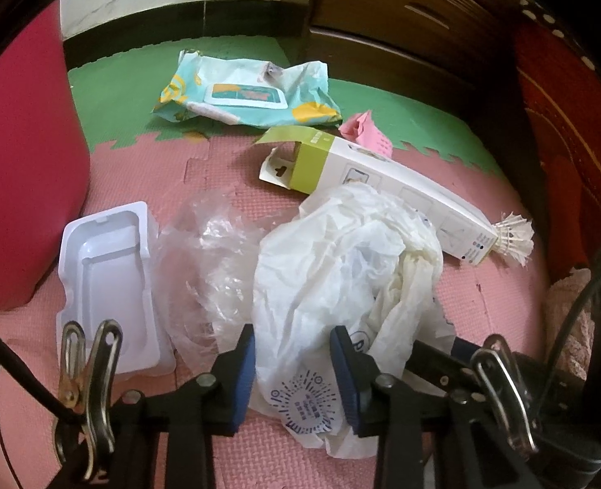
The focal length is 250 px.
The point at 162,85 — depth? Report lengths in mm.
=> Depth: 299 millimetres.
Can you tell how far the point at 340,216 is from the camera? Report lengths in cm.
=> Approximately 12.6 centimetres.
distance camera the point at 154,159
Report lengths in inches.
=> 8.3 inches, roughly.
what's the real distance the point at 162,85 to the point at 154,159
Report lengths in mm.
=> I get 202 millimetres.
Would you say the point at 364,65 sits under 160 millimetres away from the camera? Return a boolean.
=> False
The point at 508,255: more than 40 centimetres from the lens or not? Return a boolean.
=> False
